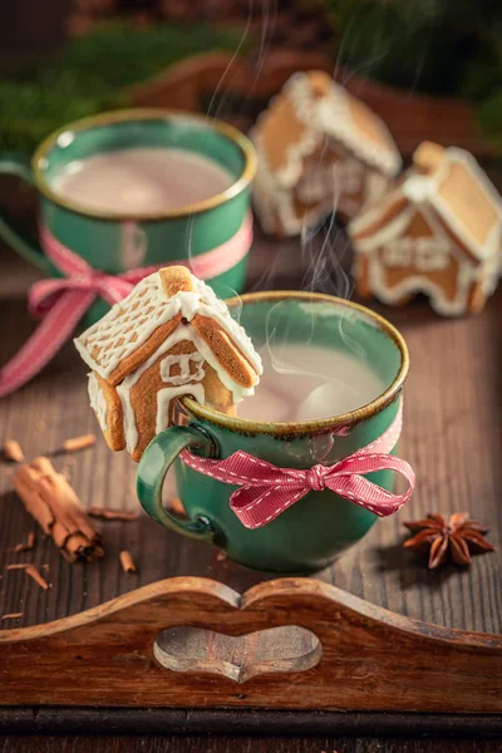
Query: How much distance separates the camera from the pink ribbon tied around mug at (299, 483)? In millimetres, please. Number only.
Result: 653
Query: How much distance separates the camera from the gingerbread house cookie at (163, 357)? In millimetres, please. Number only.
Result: 642
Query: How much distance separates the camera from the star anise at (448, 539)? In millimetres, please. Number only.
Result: 713
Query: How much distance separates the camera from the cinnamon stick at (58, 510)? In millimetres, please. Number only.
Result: 736
